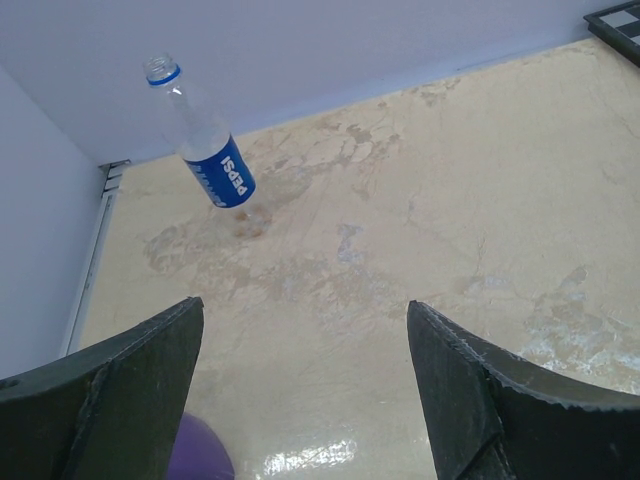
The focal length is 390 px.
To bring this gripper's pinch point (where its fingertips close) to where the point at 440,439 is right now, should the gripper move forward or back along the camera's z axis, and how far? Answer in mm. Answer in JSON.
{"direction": "back", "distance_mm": 40}

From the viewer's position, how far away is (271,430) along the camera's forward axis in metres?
0.37

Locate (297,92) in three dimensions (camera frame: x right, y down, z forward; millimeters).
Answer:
(-47, -245, 631)

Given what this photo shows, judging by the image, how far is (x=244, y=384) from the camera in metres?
0.40

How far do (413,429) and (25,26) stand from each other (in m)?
0.67

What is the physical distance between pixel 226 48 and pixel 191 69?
0.06 m

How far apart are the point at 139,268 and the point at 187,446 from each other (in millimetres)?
281

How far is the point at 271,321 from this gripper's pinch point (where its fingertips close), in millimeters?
295

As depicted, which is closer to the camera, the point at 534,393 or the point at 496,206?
the point at 534,393

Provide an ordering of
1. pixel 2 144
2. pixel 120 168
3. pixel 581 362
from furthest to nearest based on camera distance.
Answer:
pixel 120 168 → pixel 2 144 → pixel 581 362

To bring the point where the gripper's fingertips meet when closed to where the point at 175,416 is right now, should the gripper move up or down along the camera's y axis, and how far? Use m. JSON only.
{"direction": "down", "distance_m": 0.029}

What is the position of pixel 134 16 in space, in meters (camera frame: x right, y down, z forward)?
(-0.257, -0.304, 0.516)

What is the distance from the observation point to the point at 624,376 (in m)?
0.33

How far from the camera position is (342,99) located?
634mm

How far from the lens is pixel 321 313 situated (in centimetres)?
42.3

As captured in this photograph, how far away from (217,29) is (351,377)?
494 millimetres

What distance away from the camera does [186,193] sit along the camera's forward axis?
1.928ft

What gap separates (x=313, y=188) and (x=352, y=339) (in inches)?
8.78

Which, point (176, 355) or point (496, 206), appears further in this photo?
point (496, 206)

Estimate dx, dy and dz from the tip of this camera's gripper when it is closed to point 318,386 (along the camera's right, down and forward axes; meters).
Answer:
(0.000, 0.116, 0.232)

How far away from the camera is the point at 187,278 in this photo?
493 mm

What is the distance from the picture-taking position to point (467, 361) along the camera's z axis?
89 millimetres

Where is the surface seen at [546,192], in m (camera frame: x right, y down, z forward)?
(0.254, -0.058, 0.447)

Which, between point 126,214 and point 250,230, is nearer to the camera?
point 250,230

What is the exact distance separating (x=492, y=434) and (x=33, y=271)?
60.3cm

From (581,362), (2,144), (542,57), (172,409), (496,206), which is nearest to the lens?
(172,409)

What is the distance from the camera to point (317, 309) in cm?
42.7
